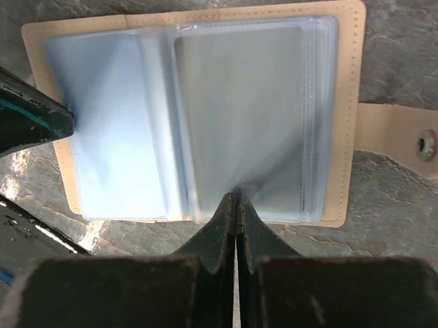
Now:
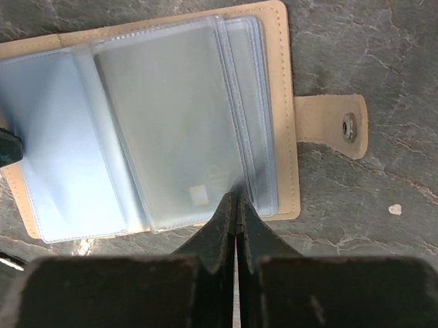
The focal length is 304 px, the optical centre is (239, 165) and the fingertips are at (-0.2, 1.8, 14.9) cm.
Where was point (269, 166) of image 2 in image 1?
[322, 172]
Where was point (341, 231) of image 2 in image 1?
[384, 246]
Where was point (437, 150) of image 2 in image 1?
out of view
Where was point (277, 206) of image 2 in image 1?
[322, 212]
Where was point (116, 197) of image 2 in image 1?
[160, 183]
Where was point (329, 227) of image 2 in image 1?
[372, 239]
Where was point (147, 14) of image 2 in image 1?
[216, 2]
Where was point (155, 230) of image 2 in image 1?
[199, 220]
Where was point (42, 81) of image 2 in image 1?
[103, 60]
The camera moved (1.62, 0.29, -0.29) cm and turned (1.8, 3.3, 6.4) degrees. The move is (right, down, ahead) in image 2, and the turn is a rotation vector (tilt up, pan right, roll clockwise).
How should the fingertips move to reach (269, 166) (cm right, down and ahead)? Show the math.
Same point in image 1: (322, 172)
Lens distortion: small
Without the rotation = (322, 172) rotated by (-1.8, -3.3, -6.4) degrees = (304, 173)
Disparity in x = 304 - 269 = 35 px
Pixels from centre = 304 - 239 = 65 px
Depth = (focal length * move right - pixels from centre * move ahead) / disparity = (304 * 1.62 - 65 * (-0.29)) / 35 = (492.48 - (-18.85)) / 35 = 511.33 / 35 = 14.6 cm
Right of the camera = (x - centre x) * depth / focal length = (269 - 239) * 14.6 / 304 = 1.4 cm
Down from the camera = (y - centre y) * depth / focal length = (166 - 165) * 14.6 / 304 = 0.0 cm
From the fingertips = (right, down, depth) - fingertips = (1.4, 0.0, 14.6) - (-0.2, 1.8, 14.9) = (1.6, -1.8, -0.3) cm
If I closed now, would that point be between the fingertips? maybe
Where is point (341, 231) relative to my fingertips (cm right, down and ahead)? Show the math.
Same point in image 1: (384, 246)
Lens distortion: small
Without the rotation = (384, 246) rotated by (-1.8, -3.3, -6.4) degrees = (373, 239)
Disparity in x = 373 - 341 = 32 px
Pixels from centre = 373 - 239 = 134 px
Depth = (focal length * move right - pixels from centre * move ahead) / disparity = (304 * 1.62 - 134 * (-0.29)) / 32 = (492.48 - (-38.86)) / 32 = 531.34 / 32 = 16.6 cm
Right of the camera = (x - centre x) * depth / focal length = (341 - 239) * 16.6 / 304 = 5.6 cm
Down from the camera = (y - centre y) * depth / focal length = (231 - 165) * 16.6 / 304 = 3.6 cm
From the fingertips = (right, down, depth) - fingertips = (5.6, 3.6, 16.6) - (-0.2, 1.8, 14.9) = (5.8, 1.8, 1.7) cm
If I closed now, would that point be between the fingertips? no
